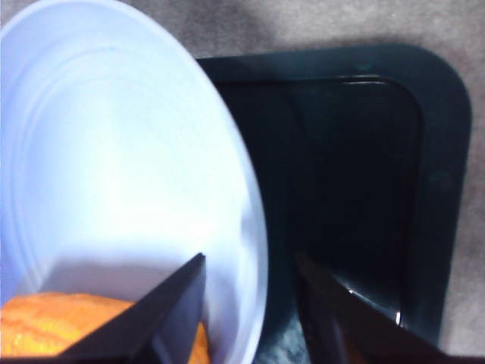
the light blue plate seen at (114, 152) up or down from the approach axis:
up
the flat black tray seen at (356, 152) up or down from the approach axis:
up
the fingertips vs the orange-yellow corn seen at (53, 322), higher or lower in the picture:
higher
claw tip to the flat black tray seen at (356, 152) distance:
5.4 centimetres
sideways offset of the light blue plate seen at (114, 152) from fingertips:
6.8 centimetres to the left
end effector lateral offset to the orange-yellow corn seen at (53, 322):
8.5 centimetres to the left
